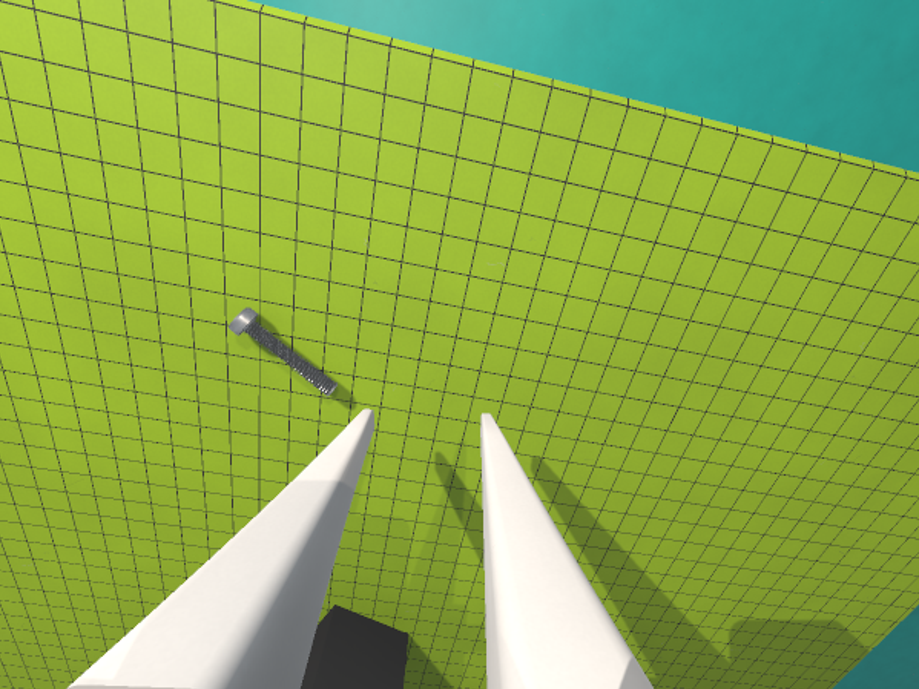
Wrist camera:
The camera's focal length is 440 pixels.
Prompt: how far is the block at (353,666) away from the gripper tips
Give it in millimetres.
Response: 135mm

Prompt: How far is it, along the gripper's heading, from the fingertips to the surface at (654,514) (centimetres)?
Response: 2.6cm

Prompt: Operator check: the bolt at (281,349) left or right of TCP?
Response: Left

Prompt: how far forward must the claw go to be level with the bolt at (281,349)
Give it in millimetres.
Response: 16mm

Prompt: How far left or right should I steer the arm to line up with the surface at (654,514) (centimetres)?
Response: Right by 9.2cm

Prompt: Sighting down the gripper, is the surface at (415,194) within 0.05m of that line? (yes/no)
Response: No

